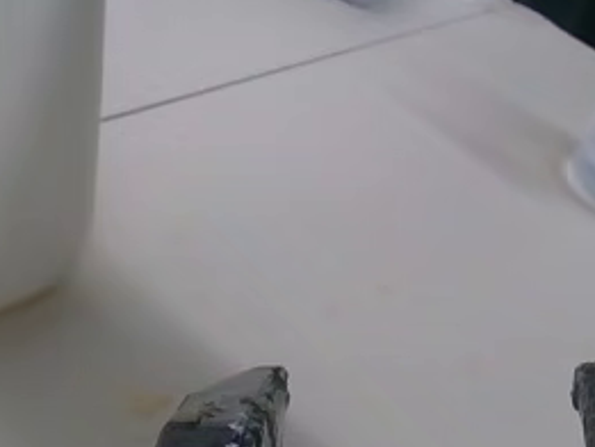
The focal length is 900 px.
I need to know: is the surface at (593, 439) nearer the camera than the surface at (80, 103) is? Yes.
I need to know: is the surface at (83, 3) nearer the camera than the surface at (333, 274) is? Yes.
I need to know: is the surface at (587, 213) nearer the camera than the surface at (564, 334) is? No.
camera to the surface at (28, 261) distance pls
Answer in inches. About 11.9 inches.
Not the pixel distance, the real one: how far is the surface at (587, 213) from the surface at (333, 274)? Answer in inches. About 7.4 inches.
